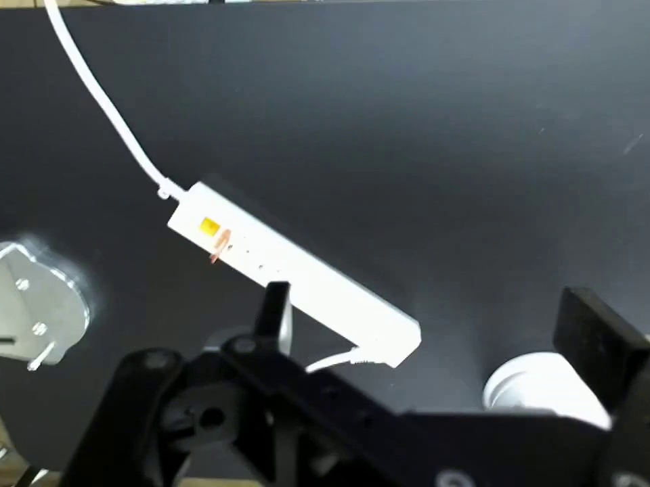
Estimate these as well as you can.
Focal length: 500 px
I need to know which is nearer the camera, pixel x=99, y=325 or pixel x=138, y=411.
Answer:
pixel x=138, y=411
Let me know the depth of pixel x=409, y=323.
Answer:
608 mm
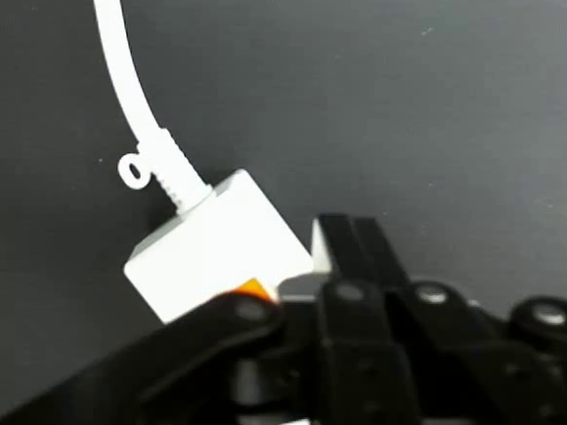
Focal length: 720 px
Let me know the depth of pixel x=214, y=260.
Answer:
250 mm
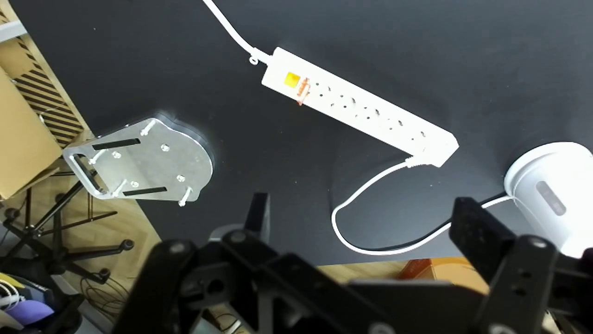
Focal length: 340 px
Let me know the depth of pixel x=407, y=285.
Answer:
96 mm
